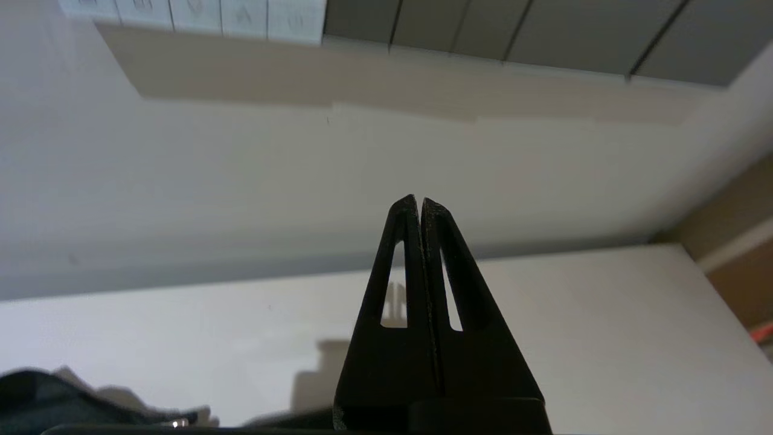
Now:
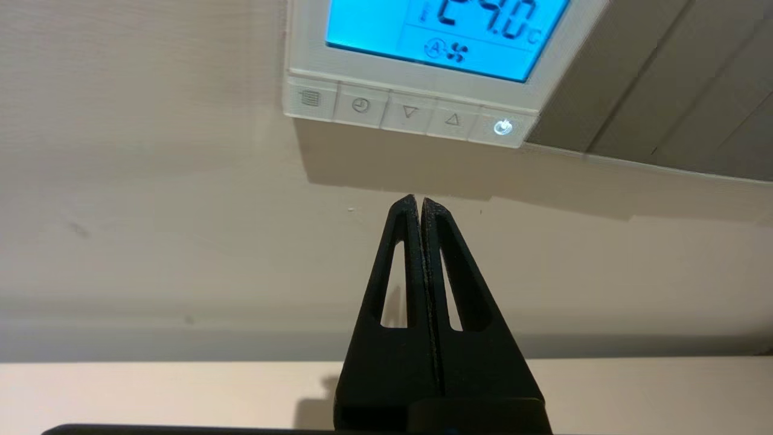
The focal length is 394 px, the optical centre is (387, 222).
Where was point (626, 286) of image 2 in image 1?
[497, 190]
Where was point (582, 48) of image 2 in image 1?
out of view
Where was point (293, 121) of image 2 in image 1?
[94, 25]
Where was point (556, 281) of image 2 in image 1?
[429, 189]
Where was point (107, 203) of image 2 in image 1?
out of view
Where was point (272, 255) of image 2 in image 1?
[133, 180]
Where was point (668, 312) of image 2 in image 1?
[546, 215]
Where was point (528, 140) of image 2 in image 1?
[324, 31]
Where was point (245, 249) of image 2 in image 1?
[101, 175]
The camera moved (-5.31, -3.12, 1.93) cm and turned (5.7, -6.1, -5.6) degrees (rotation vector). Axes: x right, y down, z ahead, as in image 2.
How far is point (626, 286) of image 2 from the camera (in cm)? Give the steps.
Same point in image 1: (497, 190)
Lens distortion: small
Without the rotation = (497, 190) rotated by (-5.7, 6.1, 5.6) degrees = (544, 242)
Shift in x = 544 - 626 = -82 px
Pixels from centre = 544 - 387 = 157 px
Depth = (focal length * move right - pixels from centre * move ahead) / shift = (394 * (-5.31) - 157 * 1.93) / (-82) = (-2092.14 - 303.01) / (-82) = -2395.15 / (-82) = 29.2 cm
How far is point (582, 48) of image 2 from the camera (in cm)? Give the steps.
Same point in image 1: out of view, so can't triangulate
Depth ~ 12.3 cm
